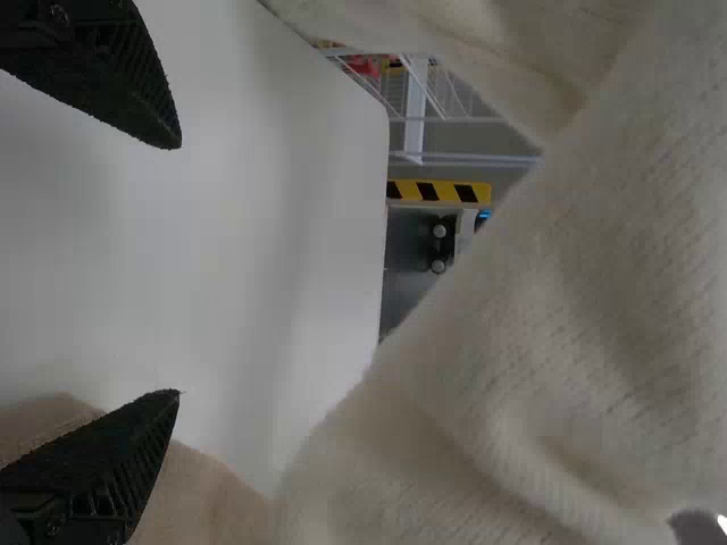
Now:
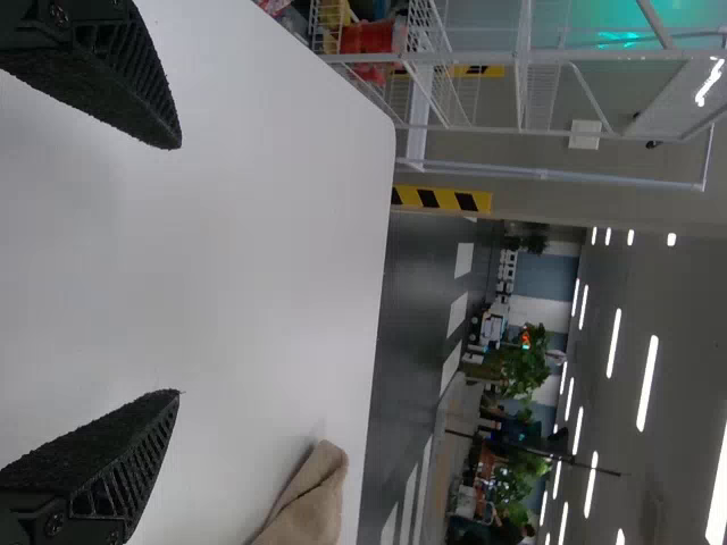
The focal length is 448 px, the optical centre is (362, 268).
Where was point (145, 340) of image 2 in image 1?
[141, 330]
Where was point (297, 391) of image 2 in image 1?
[298, 382]
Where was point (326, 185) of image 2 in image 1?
[321, 175]
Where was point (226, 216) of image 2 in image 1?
[219, 205]
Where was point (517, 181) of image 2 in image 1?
[516, 170]
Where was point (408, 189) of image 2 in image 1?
[407, 182]
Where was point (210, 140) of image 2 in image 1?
[200, 128]
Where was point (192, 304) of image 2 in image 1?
[188, 295]
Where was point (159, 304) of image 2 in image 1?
[154, 294]
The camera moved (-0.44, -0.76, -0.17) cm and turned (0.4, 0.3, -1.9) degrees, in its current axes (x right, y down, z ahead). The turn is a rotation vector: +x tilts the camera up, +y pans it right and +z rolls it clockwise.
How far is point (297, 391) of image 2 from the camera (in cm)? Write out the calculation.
Match in image 1: (298, 382)
Lens distortion: small
With the camera's turn undone = (298, 382) rotated by (-0.4, -0.3, 1.9) degrees = (292, 383)
Parallax in y = 383 - 391 = -8 px, too small to triangulate
Estimated depth: about 43.0 cm
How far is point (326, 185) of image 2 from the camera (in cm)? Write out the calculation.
Match in image 1: (321, 175)
Lens distortion: small
With the camera's turn undone = (321, 175) rotated by (-0.4, -0.3, 1.9) degrees = (322, 177)
Parallax in y = 177 - 185 = -8 px, too small to triangulate
Estimated depth: about 43.6 cm
